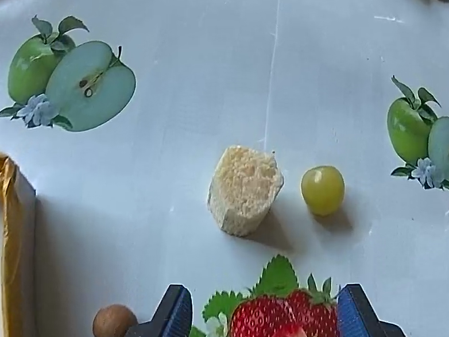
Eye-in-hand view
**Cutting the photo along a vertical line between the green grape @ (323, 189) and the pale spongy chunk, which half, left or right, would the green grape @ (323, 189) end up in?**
Right

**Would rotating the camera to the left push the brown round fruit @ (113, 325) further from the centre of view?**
No

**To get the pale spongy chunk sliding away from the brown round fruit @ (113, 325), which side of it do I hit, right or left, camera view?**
Left

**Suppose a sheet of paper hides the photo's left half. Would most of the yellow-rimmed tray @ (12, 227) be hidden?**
Yes

